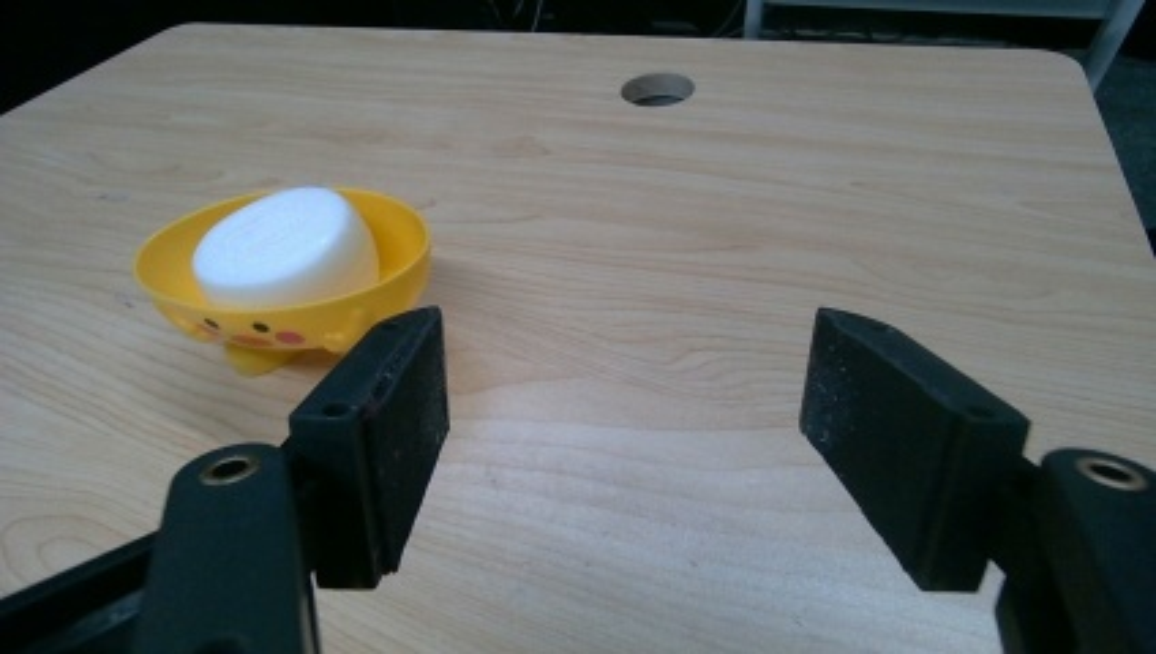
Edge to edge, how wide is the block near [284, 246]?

6.7 centimetres

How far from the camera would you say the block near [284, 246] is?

22.0 centimetres

